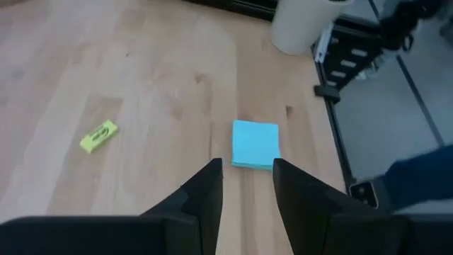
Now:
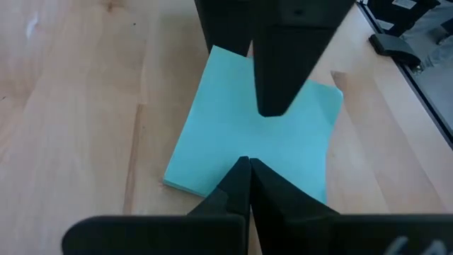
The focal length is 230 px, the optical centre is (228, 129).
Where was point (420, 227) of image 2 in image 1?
on the gripper
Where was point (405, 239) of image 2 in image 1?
on the gripper
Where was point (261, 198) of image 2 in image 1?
on the gripper
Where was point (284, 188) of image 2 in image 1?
on the gripper
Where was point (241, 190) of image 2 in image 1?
on the gripper
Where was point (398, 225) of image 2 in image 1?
on the gripper
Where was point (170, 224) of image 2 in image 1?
on the gripper
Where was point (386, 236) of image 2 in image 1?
on the gripper
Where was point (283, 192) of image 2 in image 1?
on the gripper
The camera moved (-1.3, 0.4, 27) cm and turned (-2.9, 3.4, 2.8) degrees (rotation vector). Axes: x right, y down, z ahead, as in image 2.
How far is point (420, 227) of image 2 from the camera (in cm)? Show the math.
Same point in image 1: it moves with the camera, so can't triangulate
Depth ≈ 3.5 cm
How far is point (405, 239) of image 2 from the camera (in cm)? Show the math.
Same point in image 1: it moves with the camera, so can't triangulate
Depth ≈ 3.6 cm
